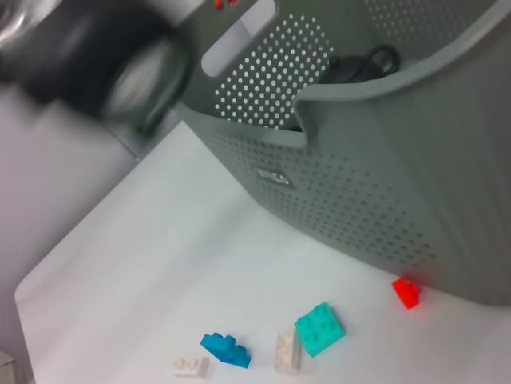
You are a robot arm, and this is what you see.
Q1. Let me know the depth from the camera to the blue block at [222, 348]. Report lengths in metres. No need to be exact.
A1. 0.39 metres from the camera.

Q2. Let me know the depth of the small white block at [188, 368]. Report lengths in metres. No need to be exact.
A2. 0.43 metres from the camera.

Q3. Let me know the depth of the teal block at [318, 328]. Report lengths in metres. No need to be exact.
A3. 0.37 metres from the camera.

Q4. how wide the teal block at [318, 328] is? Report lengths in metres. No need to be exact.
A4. Probably around 0.03 metres.

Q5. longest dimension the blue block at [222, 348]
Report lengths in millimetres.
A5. close to 42 millimetres

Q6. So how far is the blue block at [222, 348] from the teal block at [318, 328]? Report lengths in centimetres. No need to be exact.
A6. roughly 8 centimetres

